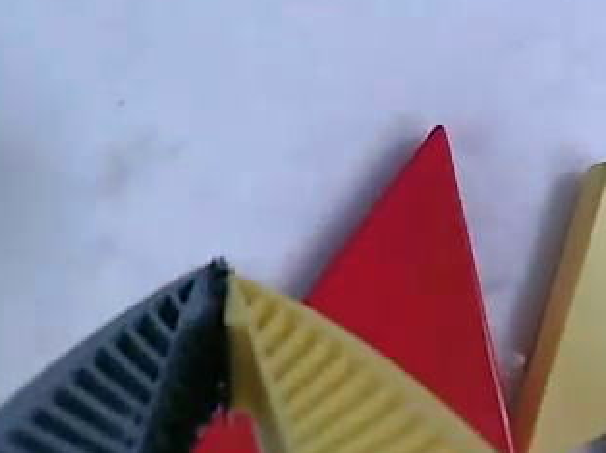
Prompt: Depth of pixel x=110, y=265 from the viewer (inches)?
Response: 6.4 in

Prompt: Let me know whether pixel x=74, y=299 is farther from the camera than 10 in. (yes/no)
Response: no

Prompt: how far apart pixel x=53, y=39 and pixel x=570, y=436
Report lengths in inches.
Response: 4.9 in

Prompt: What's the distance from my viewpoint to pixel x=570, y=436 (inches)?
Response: 6.8 in

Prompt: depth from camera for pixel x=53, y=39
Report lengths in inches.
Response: 6.4 in

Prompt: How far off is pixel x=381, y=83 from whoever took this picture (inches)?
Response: 7.0 in

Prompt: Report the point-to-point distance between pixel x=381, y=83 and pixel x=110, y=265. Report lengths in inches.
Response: 2.6 in

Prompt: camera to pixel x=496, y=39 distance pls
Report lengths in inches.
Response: 7.3 in

